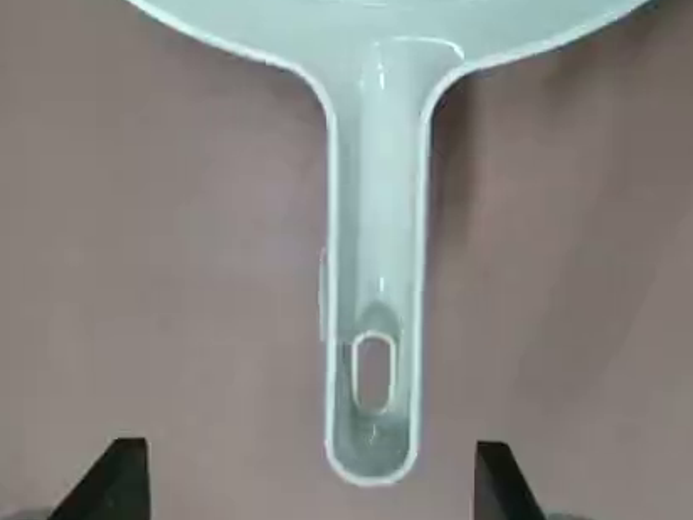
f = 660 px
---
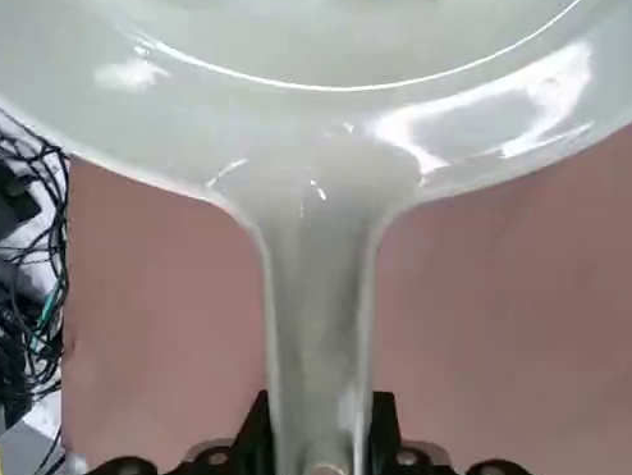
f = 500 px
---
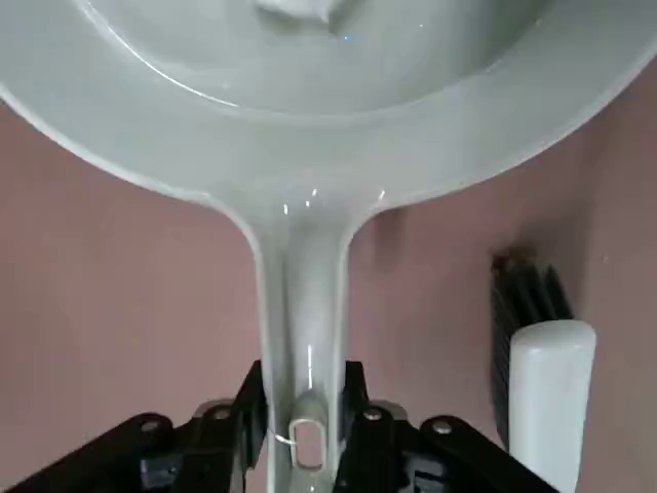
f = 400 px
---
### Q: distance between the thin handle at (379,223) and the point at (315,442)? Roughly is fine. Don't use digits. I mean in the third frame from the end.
One hundred seventy-four millimetres

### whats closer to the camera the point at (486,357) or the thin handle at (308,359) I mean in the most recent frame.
The thin handle at (308,359)

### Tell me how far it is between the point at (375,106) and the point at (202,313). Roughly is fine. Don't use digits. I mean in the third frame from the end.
One hundred fifty-two millimetres

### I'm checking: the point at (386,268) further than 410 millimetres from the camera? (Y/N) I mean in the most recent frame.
N

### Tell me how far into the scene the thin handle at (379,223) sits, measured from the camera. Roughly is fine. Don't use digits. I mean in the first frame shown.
One hundred ninety-seven millimetres

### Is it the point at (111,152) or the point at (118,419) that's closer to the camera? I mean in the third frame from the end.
The point at (111,152)

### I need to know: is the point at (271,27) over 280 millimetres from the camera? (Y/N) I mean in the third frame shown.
N

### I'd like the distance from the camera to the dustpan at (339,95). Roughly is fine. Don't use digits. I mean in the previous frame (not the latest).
One hundred fifty-seven millimetres

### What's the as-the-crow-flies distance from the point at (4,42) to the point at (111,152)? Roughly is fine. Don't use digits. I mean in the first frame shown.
Fifty-six millimetres

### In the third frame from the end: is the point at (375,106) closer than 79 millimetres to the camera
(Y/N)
N

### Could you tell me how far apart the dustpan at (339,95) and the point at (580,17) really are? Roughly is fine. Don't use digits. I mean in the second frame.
Seventy-one millimetres

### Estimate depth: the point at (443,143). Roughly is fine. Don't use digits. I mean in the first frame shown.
Two hundred fifty-one millimetres

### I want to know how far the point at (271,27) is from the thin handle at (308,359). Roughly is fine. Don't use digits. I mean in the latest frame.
One hundred twenty-two millimetres

